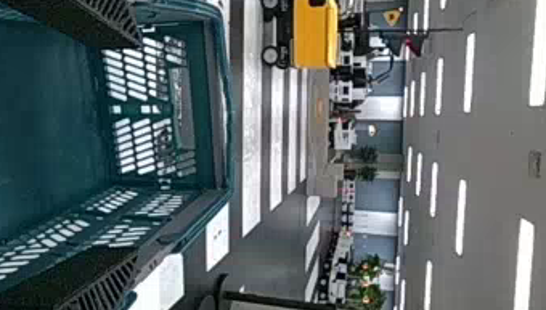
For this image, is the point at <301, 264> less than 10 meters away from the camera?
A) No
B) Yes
B
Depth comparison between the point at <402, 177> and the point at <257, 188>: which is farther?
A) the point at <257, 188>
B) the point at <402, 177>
B
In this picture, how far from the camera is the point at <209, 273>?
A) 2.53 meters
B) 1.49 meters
A
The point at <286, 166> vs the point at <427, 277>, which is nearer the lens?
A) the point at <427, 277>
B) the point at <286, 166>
B
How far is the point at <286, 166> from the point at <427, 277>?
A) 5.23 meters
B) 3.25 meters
A
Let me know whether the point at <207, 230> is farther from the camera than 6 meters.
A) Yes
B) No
B
